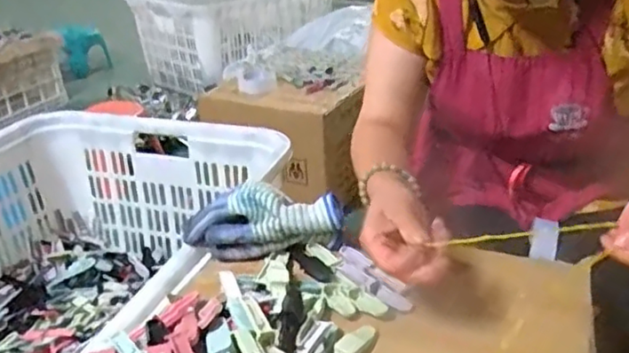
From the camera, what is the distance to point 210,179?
1.24 metres

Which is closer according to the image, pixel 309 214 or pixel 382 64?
pixel 309 214

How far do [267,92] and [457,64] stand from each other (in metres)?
0.89

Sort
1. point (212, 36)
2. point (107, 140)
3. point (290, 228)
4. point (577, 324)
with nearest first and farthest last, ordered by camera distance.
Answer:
1. point (577, 324)
2. point (290, 228)
3. point (107, 140)
4. point (212, 36)

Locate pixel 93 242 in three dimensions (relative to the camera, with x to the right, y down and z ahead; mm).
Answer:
(-489, 147, 1378)

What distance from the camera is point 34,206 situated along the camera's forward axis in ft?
4.17

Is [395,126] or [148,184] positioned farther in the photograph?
[148,184]

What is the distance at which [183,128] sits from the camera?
3.980 feet

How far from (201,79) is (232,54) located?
17.9cm

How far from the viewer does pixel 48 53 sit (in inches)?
95.29

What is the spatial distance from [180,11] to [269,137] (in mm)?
1335

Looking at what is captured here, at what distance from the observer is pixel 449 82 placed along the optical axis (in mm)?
880

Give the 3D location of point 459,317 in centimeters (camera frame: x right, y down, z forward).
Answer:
(15.1, 14.8, 64.8)

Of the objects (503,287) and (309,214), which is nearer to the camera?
(503,287)

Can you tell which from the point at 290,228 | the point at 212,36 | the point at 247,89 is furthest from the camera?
the point at 212,36

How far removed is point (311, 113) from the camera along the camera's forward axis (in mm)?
1573

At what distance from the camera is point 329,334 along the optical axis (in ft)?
2.03

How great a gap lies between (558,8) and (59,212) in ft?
3.49

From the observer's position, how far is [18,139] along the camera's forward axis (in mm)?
1228

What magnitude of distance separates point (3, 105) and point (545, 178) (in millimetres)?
2057

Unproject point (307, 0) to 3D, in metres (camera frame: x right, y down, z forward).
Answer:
(-0.030, -0.806, 2.842)

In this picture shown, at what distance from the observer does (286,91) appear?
167.7 centimetres

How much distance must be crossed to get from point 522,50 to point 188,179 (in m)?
0.70
